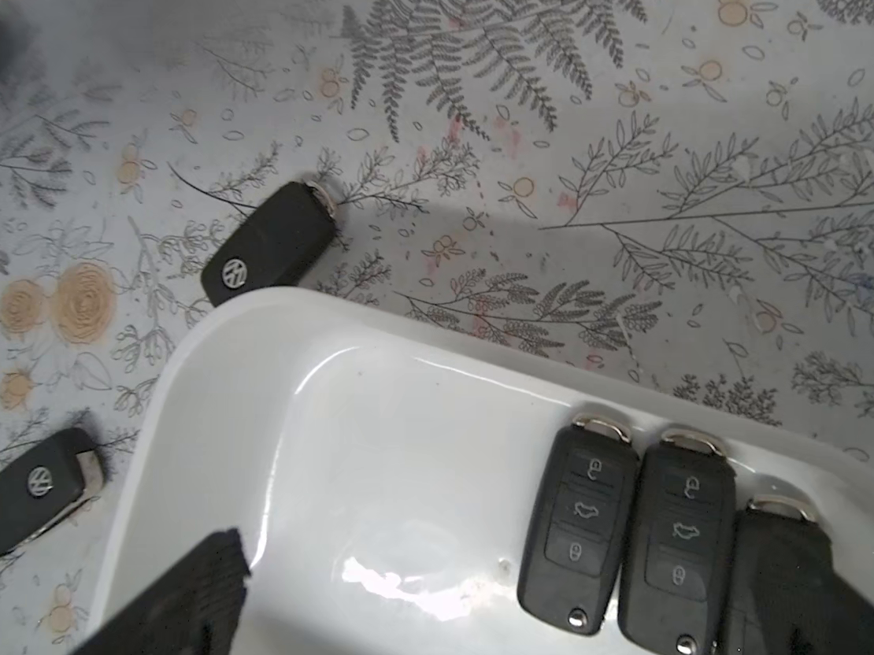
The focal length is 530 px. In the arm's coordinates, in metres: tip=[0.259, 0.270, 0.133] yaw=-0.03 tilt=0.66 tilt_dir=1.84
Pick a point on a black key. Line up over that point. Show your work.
Black key: pixel (576, 534)
Where the gripper would land: (563, 457)
Error right in the image ≈ 0.005 m
Error up in the image ≈ -0.024 m
Image right, in the arm's axes = (cos(yaw), sin(yaw)) = (cos(-0.03), sin(-0.03)) = (1.000, -0.030)
Image up, in the arm's axes = (-sin(yaw), cos(yaw)) = (0.030, 1.000)
Move = error right × image right + error up × image up = 0.005 × (1.000, -0.030) + (-0.024) × (0.030, 1.000) = (0.004, -0.024) m
Target = tip + move = (0.259, 0.270) + (0.004, -0.024) = (0.263, 0.246) m
Distance to move = √(0.004² + (-0.024)²) = 0.024 m
Lined up before the move (within 0.02 m)? 0.024 ≥ 0.02, so no
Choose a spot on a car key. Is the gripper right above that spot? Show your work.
Car key: pixel (686, 485)
Where the gripper would land: (563, 457)
Error right in the image ≈ 0.043 m
Error up in the image ≈ -0.007 m
Image right, in the arm's axes = (cos(yaw), sin(yaw)) = (cos(-0.03), sin(-0.03)) = (1.000, -0.030)
Image up, in the arm's axes = (-sin(yaw), cos(yaw)) = (0.030, 1.000)
Move = error right × image right + error up × image up = 0.043 × (1.000, -0.030) + (-0.007) × (0.030, 1.000) = (0.043, -0.008) m
Target = tip + move = (0.259, 0.270) + (0.043, -0.008) = (0.302, 0.262) m
Distance to move = √(0.043² + (-0.008)²) = 0.044 m
Lined up (within 0.02 m)? 0.044 ≥ 0.02, so no
